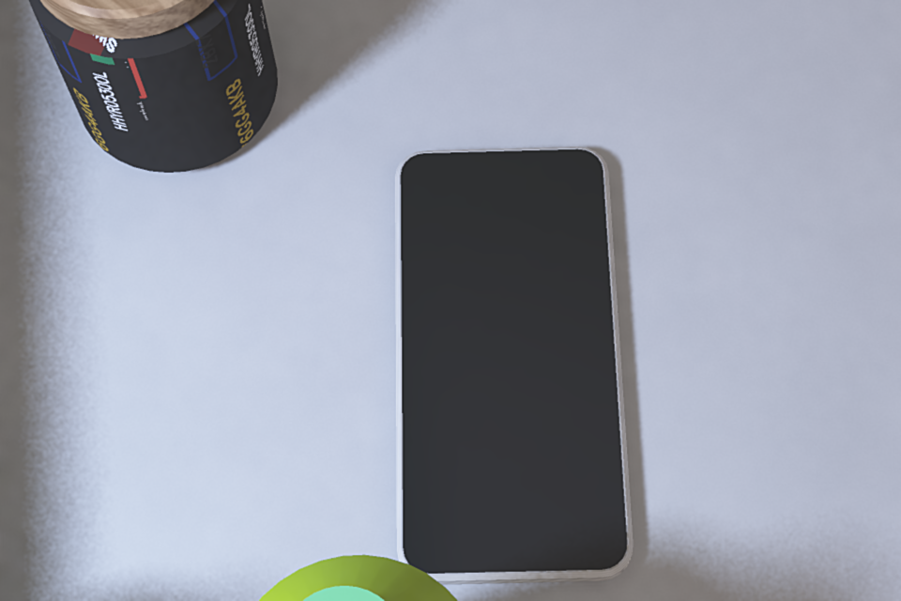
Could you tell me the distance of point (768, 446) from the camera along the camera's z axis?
1.788ft

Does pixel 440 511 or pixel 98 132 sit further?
pixel 98 132

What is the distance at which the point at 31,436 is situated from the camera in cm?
55.2

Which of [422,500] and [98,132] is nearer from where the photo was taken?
[422,500]

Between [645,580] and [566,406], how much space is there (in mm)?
63

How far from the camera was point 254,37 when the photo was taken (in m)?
0.55

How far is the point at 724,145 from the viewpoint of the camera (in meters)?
0.59

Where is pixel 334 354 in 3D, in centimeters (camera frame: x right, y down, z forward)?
(-4.0, 1.9, 56.2)

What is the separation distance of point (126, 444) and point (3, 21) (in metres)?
0.18

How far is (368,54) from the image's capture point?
24.10 inches

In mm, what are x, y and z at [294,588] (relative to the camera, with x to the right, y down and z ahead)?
(-41, 75, 421)

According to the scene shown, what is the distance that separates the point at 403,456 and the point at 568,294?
0.267ft

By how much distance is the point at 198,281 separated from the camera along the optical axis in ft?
1.89

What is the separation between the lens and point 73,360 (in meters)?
0.56

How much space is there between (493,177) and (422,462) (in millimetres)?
110

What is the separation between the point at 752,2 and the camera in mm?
618

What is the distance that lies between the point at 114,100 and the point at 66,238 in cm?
6.5

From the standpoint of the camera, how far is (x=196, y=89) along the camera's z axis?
542 millimetres

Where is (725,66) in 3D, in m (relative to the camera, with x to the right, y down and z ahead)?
(0.103, -0.088, 0.607)
